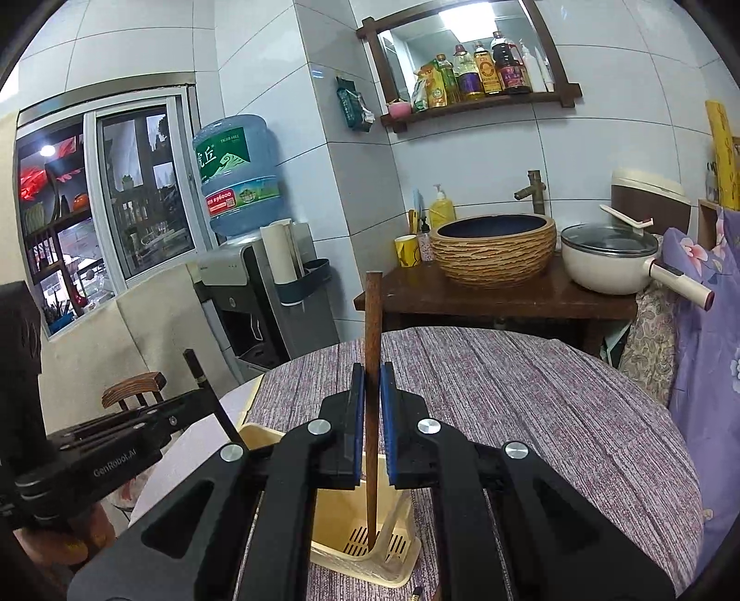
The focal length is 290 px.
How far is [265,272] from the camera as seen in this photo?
30.14 inches

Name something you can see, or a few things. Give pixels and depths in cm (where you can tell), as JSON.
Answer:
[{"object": "yellow basket", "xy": [394, 555]}, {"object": "yellow holder", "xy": [360, 522]}, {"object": "brown chopstick", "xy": [373, 322], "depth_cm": 12.0}, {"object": "desk", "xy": [533, 407], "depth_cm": 32.0}]

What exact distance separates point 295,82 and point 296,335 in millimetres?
823

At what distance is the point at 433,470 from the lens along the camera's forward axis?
0.063 metres

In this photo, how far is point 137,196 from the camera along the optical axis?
0.729 meters

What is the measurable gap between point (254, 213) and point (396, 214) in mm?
535

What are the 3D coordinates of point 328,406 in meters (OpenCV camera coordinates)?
(-0.015, 0.037, 0.092)

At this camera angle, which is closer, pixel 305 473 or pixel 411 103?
pixel 305 473

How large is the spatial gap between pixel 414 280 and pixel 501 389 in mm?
541

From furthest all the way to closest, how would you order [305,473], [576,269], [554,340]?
1. [576,269]
2. [554,340]
3. [305,473]

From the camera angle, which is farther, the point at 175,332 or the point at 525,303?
the point at 175,332

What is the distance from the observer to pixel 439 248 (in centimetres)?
72.7

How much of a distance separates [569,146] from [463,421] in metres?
0.946

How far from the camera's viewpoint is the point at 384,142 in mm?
994

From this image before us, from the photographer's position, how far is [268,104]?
0.768 m

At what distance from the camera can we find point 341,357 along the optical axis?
1.823 feet

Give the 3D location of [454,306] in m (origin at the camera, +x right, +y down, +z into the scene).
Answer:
(0.205, 0.018, 0.679)

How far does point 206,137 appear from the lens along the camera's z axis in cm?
64.7
